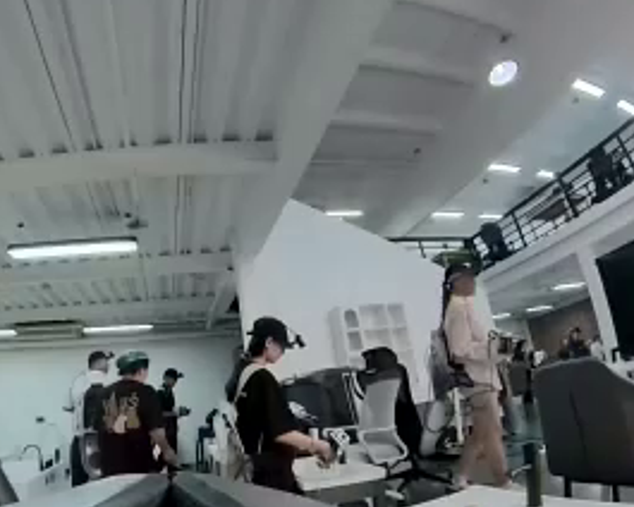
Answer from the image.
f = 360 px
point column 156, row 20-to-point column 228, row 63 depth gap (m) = 0.41
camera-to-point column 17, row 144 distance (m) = 1.83
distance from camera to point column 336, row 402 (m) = 3.12
